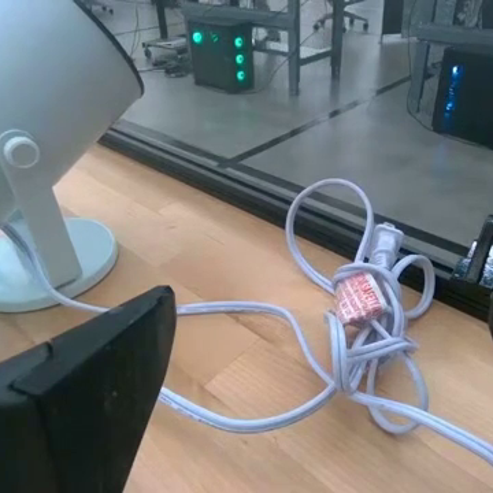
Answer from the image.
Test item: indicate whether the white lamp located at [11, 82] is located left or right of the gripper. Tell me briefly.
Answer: Left.
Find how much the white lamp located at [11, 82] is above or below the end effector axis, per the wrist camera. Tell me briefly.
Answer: Roughly 5.6 cm up.
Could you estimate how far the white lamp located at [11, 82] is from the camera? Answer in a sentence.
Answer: The white lamp located at [11, 82] sits about 23.9 cm away.
